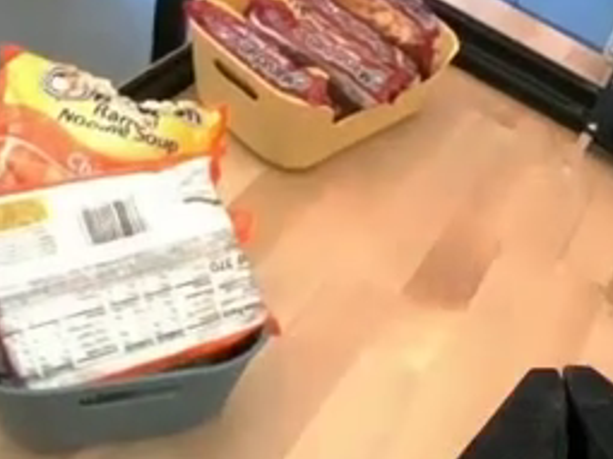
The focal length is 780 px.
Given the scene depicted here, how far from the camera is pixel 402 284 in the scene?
58.0cm

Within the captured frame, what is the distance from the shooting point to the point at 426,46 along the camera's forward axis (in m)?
0.645

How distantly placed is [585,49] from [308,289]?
52.1 centimetres

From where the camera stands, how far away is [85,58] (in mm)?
2068

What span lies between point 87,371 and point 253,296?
3.48 inches

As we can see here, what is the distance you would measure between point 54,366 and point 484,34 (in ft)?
1.930

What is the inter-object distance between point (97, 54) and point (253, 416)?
1.761 meters

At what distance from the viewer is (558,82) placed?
0.797m

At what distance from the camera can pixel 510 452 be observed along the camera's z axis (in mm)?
74

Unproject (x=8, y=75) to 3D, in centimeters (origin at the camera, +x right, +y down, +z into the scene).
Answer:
(-16.3, -8.6, 49.0)

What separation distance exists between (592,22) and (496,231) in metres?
2.491

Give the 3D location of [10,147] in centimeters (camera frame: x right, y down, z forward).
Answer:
(-15.6, -4.4, 47.2)

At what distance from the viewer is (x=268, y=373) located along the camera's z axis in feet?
1.660

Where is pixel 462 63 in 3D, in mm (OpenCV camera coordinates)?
(163, -173, 802)

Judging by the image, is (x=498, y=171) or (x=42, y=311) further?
(x=498, y=171)

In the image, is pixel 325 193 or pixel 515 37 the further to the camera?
pixel 515 37

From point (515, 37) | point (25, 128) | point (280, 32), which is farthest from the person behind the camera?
point (515, 37)

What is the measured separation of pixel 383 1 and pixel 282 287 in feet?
0.830

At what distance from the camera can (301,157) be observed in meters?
0.623

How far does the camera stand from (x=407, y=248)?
0.607m

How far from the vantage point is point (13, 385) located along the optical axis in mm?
422

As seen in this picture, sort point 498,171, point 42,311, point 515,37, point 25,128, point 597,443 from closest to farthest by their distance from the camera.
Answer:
point 597,443
point 42,311
point 25,128
point 498,171
point 515,37

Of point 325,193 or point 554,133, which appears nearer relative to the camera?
point 325,193
